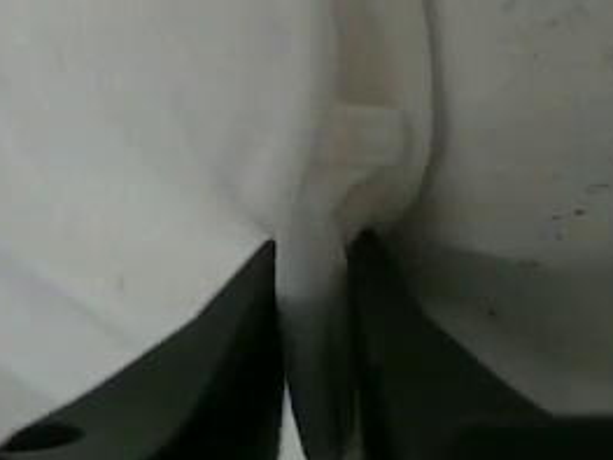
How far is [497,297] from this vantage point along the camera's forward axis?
0.136m

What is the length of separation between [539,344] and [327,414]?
0.032 meters

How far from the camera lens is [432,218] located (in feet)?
0.457

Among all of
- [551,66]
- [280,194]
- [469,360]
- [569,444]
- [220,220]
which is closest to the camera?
[569,444]

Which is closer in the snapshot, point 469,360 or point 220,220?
point 469,360

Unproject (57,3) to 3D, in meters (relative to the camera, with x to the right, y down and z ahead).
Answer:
(-0.048, -0.044, 0.176)

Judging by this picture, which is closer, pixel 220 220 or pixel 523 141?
pixel 523 141

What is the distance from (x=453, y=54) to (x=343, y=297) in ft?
0.123

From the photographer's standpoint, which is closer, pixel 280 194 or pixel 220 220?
pixel 280 194

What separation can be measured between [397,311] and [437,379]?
21 millimetres

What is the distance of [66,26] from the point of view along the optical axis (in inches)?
6.93

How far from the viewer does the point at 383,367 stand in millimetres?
93

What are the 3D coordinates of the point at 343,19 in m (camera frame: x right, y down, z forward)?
(0.005, -0.029, 0.124)

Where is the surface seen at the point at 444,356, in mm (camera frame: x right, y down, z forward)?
(14, 13, 96)

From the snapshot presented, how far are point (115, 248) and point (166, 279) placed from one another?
0.68 inches

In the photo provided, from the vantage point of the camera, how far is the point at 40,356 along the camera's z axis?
258mm

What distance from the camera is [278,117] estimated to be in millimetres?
136

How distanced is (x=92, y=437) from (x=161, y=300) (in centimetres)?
11.8

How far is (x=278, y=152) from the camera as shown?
0.449ft

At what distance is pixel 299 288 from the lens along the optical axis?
0.423 feet

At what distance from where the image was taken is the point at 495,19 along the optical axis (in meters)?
0.118

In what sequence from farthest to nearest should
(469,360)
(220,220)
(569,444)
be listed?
(220,220) → (469,360) → (569,444)
